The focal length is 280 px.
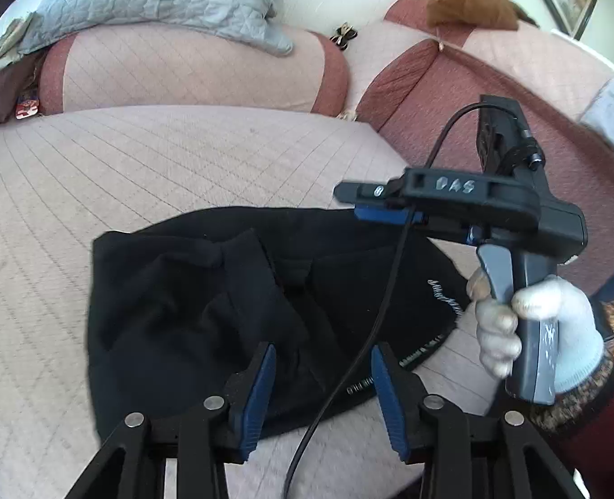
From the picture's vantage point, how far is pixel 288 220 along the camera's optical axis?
0.968ft

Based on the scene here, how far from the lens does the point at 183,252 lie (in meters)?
0.21

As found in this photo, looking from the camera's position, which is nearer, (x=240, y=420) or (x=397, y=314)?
(x=240, y=420)

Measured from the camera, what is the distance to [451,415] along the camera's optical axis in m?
0.06

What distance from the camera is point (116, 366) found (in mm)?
139

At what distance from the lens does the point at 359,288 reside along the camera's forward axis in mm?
263

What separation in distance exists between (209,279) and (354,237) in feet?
0.55

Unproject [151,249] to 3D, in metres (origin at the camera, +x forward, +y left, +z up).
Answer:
(0.203, 0.130, 0.003)

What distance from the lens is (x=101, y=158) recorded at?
0.28m

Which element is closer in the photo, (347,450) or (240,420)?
(240,420)

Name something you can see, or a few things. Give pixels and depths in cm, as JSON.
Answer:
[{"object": "pants", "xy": [218, 315], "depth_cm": 18.9}]

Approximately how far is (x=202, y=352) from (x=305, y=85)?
0.67 metres

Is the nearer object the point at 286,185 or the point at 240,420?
the point at 240,420

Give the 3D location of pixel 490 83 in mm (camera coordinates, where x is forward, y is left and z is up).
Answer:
(485, -446, 434)

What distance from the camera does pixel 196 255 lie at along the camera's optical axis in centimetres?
21.2

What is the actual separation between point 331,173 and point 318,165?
25mm

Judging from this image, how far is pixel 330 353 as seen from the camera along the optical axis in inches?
8.07

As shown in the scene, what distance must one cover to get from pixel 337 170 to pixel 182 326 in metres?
0.34
